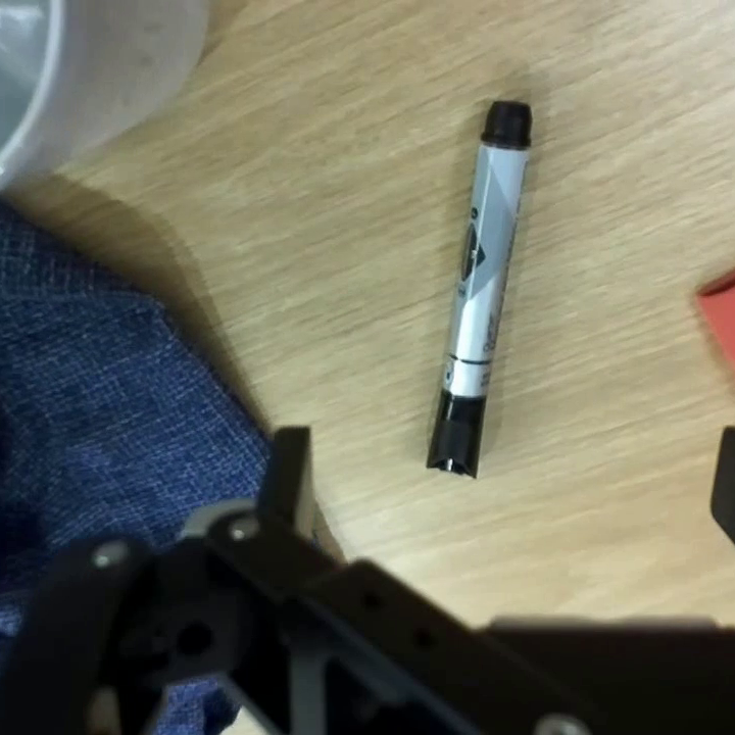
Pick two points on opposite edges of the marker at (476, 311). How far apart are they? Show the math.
Real size ≈ 12.8 cm
Edge pixels: (451, 472), (511, 101)
Size in pixels = √((511 - 451)² + (472 - 101)²) = 376 px
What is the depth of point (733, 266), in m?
0.257
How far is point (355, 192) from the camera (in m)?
0.251
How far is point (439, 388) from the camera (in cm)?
28.0
